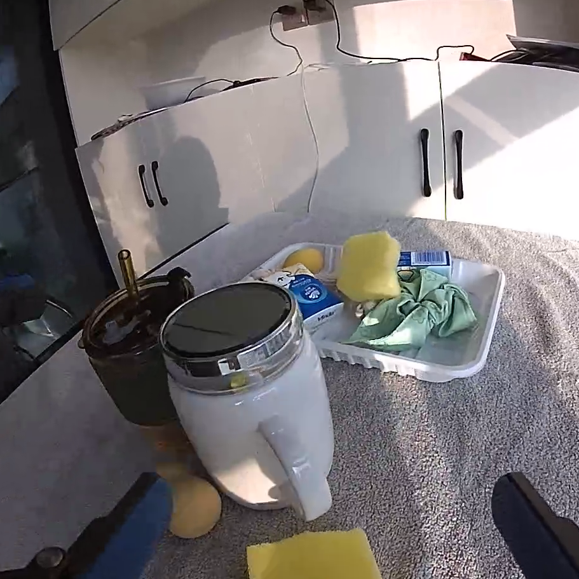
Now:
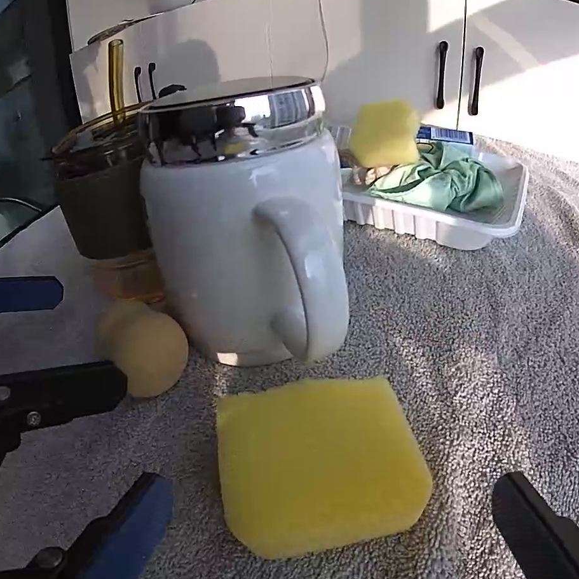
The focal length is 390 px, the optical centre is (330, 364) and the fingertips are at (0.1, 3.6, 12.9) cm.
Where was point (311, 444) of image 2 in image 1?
out of view
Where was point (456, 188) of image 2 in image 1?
[433, 319]
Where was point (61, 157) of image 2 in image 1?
[97, 350]
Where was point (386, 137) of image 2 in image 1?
[368, 276]
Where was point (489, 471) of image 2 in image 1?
out of view
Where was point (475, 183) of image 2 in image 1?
[451, 311]
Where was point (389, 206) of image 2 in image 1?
[373, 355]
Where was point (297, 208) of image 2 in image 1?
[287, 427]
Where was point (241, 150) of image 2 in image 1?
[245, 380]
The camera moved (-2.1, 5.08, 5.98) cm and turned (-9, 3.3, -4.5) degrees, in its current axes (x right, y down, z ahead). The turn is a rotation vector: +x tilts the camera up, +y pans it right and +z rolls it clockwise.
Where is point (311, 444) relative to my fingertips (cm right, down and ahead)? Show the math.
In image 1: out of view, so can't triangulate
Depth by eye ≈ 12.4 cm
Right of the camera = (x − centre x) × depth ÷ focal length = (311 − 330) × 12.4 ÷ 390 = -0.6 cm
Down from the camera = (y − centre y) × depth ÷ focal length = (444 − 364) × 12.4 ÷ 390 = 2.5 cm
Offset = (right, down, depth) − fingertips = (-0.6, 2.5, 12.4) − (0.1, 3.6, 12.9) = (-0.7, -1.1, -0.5) cm
Between the fingers? maybe
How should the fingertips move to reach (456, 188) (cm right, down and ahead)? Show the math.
In image 1: (433, 319)
Lens distortion: too large to triangulate
Depth by eye ≈ 26.3 cm
Right of the camera ≈ 9.5 cm
Down from the camera ≈ -13.3 cm
Offset = (right, down, depth) − fingertips = (9.5, -13.3, 26.3) − (0.1, 3.6, 12.9) = (9.4, -16.9, 13.4) cm
Between the fingers? no
